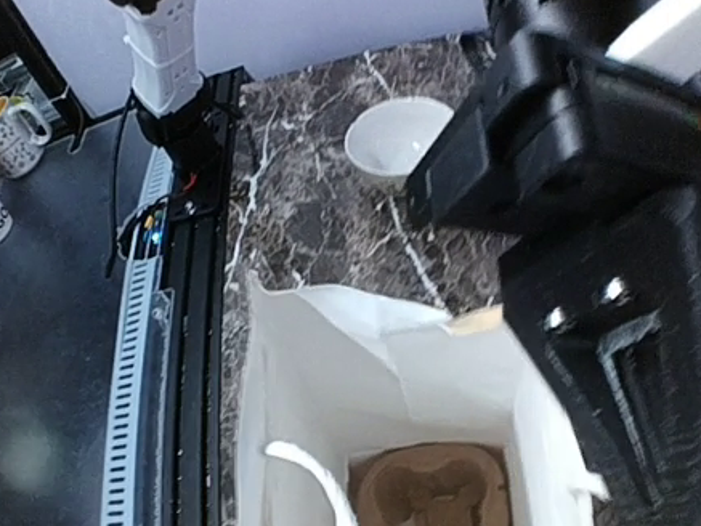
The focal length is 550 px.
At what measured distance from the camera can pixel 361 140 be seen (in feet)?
1.86

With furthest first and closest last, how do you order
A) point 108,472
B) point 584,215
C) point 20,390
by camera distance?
point 20,390, point 108,472, point 584,215

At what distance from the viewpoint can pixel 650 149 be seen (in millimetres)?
84

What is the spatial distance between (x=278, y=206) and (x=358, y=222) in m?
0.10

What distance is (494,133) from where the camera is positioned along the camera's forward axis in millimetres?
100

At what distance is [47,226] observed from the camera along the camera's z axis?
71.0cm

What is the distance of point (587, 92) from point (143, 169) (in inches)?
28.38

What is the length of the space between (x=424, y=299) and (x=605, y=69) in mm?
414

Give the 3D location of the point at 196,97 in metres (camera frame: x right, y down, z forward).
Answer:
(-0.169, -0.184, 0.573)

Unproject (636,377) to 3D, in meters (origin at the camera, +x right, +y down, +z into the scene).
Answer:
(0.068, 0.027, 0.117)

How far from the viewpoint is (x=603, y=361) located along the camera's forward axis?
121 mm

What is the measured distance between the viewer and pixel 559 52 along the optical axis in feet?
0.29

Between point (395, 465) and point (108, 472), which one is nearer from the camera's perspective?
point (395, 465)

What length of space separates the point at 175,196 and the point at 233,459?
0.35m

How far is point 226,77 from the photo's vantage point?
81.1 centimetres

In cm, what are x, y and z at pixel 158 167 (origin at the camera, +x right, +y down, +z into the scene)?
(-26.2, -13.3, 71.5)

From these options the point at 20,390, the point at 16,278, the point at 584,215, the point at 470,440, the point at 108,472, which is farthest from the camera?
the point at 16,278

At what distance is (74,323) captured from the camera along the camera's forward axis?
1.920 feet

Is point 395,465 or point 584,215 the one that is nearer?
point 584,215

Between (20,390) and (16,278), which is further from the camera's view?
(16,278)

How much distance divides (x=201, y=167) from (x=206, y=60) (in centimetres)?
25.5

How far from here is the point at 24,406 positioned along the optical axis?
1.752 feet

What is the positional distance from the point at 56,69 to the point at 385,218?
1.986 feet
